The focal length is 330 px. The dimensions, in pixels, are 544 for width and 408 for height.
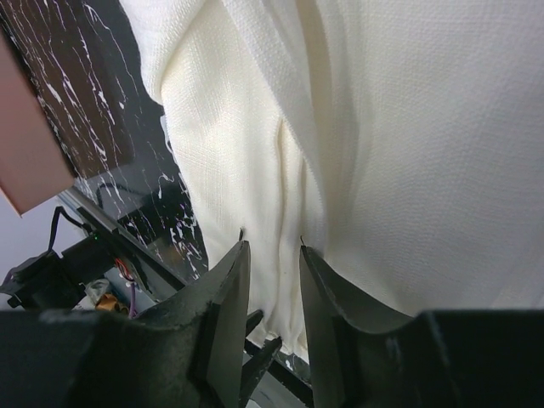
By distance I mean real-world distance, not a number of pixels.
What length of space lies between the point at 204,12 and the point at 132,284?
1.903 feet

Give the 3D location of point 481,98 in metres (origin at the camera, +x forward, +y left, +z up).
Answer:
(0.078, -0.049, 0.026)

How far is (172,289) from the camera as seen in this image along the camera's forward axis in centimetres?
40.9

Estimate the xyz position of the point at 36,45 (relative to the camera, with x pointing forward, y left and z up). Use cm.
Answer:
(29.3, 21.2, 14.4)

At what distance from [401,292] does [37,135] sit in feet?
1.51

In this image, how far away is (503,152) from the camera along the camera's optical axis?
82mm

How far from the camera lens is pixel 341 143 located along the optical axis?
11.2 centimetres

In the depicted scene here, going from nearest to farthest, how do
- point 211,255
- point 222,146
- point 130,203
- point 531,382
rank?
point 531,382 < point 222,146 < point 211,255 < point 130,203

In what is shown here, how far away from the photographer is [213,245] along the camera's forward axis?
0.21 meters

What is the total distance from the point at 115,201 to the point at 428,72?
1.273 ft

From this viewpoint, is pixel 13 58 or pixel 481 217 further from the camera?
pixel 13 58

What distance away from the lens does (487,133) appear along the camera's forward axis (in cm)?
8.2

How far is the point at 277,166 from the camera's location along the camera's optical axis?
0.426ft

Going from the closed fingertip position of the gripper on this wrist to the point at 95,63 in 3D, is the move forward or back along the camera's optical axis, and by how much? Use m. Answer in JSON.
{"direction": "forward", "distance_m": 0.078}

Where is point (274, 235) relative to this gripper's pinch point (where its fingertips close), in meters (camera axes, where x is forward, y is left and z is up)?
(0.010, -0.001, 0.006)

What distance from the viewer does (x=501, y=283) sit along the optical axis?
0.10 m

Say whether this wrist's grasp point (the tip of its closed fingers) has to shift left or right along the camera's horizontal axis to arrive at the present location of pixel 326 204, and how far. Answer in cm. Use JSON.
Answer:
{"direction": "right", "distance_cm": 2.2}

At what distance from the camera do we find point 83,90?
270 millimetres

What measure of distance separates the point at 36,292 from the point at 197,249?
0.992 ft

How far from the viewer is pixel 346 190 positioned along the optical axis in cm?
12.3

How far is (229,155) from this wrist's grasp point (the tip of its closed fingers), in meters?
0.05

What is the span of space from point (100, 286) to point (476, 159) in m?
0.96

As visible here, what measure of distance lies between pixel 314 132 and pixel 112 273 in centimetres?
74.0

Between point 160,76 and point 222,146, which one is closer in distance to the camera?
point 160,76

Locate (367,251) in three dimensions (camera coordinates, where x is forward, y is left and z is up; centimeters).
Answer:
(13.4, -3.7, -1.8)

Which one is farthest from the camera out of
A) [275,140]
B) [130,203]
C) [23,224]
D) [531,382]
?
[23,224]

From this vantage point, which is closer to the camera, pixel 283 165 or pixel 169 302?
pixel 169 302
